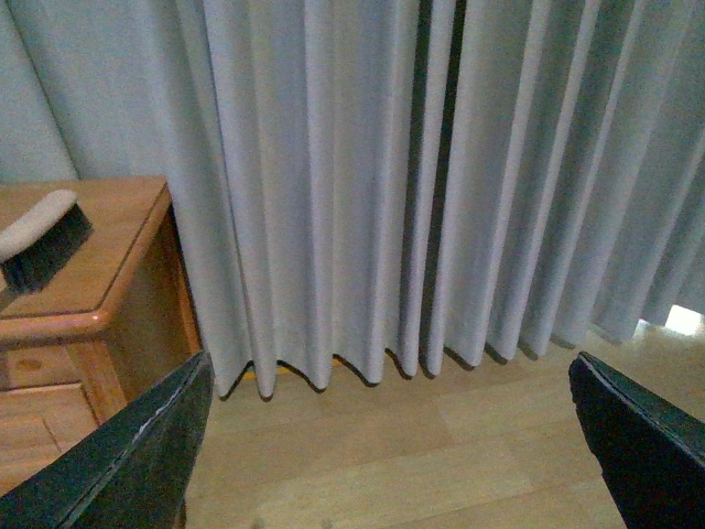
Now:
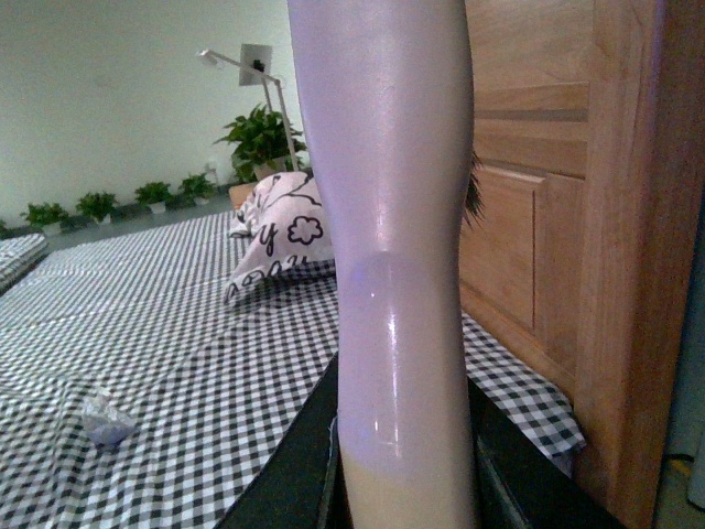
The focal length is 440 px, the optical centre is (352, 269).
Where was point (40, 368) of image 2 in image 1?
out of view
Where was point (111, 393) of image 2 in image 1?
out of view
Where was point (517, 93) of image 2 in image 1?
out of view
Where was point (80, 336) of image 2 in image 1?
out of view
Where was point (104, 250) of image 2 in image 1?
out of view
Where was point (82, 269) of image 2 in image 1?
out of view
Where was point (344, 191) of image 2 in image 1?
moved
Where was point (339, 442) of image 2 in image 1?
moved
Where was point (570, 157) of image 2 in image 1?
out of view
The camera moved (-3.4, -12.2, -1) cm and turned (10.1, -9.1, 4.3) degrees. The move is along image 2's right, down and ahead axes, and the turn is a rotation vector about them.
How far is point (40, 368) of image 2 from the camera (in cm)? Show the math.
Same point in image 1: out of view, so can't triangulate
Estimated depth ≈ 80.7 cm
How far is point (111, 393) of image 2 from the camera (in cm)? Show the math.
Same point in image 1: out of view, so can't triangulate
Estimated depth ≈ 68.2 cm
